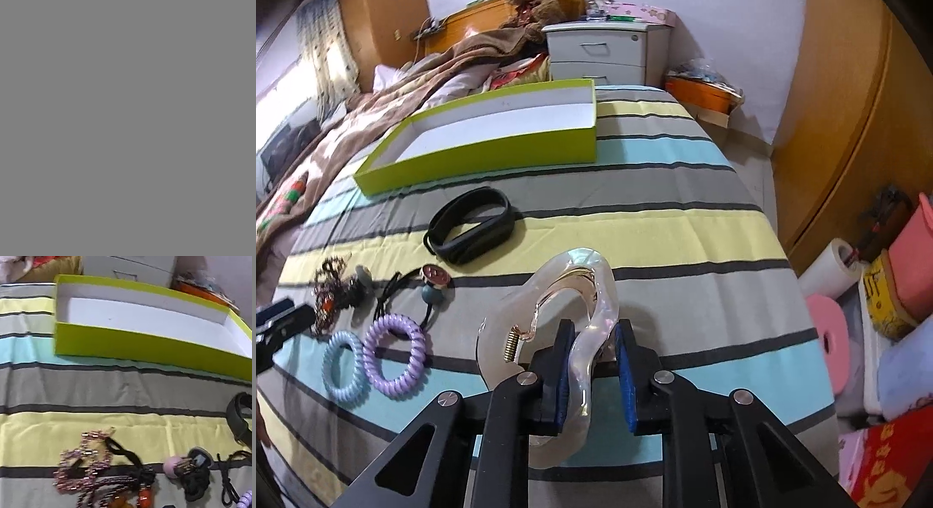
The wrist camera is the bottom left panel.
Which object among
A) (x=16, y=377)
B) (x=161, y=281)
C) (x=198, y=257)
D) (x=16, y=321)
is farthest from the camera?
(x=198, y=257)

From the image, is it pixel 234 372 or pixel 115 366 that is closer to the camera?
pixel 115 366

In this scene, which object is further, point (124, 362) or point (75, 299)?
point (75, 299)

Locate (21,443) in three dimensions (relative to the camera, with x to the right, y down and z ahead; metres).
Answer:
(-0.067, 0.038, 0.144)

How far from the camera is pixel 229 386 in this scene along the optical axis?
0.260 metres

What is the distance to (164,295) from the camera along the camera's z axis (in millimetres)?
351

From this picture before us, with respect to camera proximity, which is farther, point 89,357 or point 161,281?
point 161,281

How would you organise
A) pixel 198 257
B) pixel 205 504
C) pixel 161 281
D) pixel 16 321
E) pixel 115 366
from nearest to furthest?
pixel 205 504 → pixel 115 366 → pixel 16 321 → pixel 161 281 → pixel 198 257

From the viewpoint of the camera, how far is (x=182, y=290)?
118.1 centimetres

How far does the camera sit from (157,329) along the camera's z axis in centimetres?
30.4

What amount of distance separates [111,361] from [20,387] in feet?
0.289

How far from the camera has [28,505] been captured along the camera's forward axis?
0.117 meters

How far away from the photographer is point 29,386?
0.601 feet

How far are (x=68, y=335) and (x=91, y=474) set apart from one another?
12.0cm

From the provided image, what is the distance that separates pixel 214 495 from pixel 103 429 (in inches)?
3.66

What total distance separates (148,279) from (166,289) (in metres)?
0.696

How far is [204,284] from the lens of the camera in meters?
1.229

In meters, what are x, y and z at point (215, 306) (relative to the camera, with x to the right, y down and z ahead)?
(0.147, -0.127, 0.373)

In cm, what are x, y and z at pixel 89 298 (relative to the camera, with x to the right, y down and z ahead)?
(-4.5, -11.8, 32.9)

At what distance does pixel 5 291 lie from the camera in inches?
12.27

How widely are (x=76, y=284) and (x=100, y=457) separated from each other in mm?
251

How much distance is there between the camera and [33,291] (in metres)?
0.320

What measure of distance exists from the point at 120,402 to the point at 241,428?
0.107m
